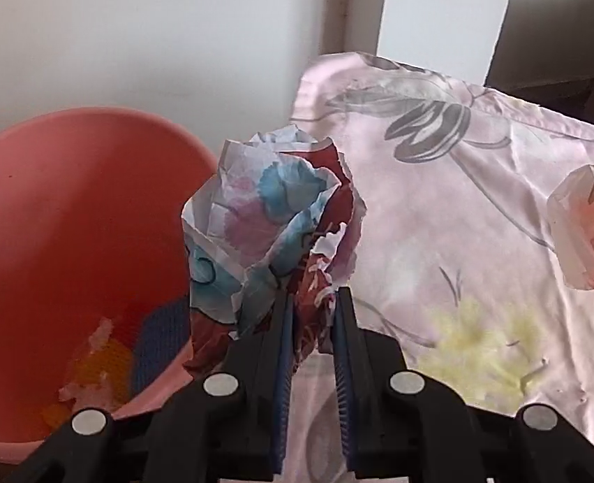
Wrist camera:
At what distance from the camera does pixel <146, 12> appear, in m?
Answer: I'd say 0.52 m.
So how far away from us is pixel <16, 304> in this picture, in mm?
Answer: Its depth is about 291 mm.
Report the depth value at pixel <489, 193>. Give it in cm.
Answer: The camera is 27 cm from pixel <489, 193>.
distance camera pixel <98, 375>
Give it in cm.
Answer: I'd say 34 cm.
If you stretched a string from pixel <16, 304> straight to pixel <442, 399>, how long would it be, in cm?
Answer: Straight line: 33 cm.
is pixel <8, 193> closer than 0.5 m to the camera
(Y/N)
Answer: Y.
